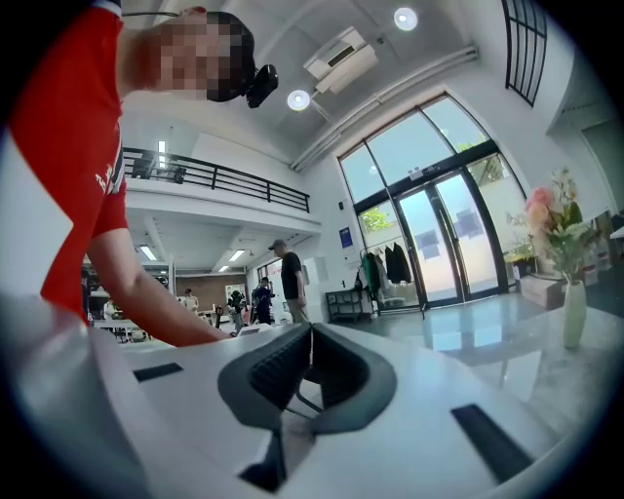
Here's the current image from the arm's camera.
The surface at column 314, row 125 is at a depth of 402 centimetres.
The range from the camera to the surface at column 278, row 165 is 421 centimetres.
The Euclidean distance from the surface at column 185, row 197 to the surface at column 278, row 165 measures 307 centimetres.
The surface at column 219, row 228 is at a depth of 320 centimetres.
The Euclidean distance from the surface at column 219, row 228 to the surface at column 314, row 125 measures 440 centimetres.
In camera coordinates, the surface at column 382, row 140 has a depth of 312 centimetres.
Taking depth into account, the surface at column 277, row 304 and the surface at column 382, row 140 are 643 centimetres apart.
